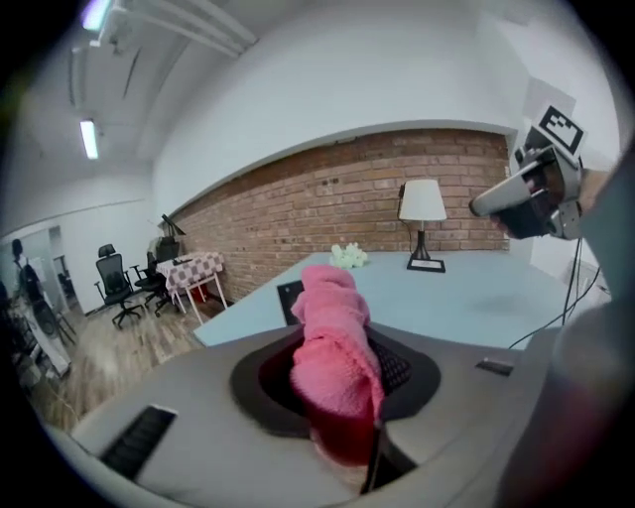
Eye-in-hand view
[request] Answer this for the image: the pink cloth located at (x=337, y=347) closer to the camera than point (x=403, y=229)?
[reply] yes
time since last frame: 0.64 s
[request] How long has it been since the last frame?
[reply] It's been 0.64 s since the last frame.
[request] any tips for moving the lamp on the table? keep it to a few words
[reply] Grip the stem, avoid the shade.
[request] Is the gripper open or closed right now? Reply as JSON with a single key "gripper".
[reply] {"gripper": "closed"}
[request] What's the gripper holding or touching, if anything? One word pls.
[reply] Cloth
